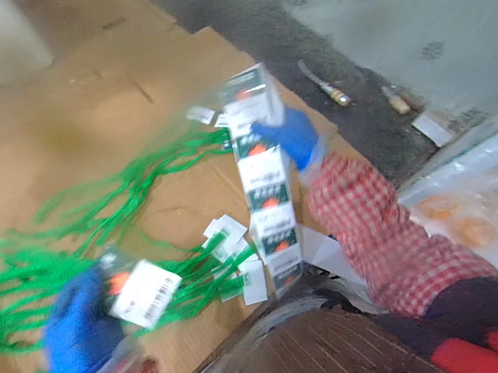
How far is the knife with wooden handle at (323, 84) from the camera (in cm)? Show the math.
Endpoints: (296, 63), (349, 104)
Physical size ≈ 18.6 cm
Apparent size = √((349 − 296)² + (104 − 63)²) = 67 px
Focal length ≈ 230 px
Depth = focal length × physical size ÷ apparent size = 230 × 18.6 ÷ 67 = 63.9 cm
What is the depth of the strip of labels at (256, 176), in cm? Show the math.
Endpoints: (242, 70), (292, 283)
Physical size ≈ 34.4 cm
Apparent size = √((292 − 242)² + (283 − 70)²) = 219 px
Depth = focal length × physical size ÷ apparent size = 230 × 34.4 ÷ 219 = 36.1 cm
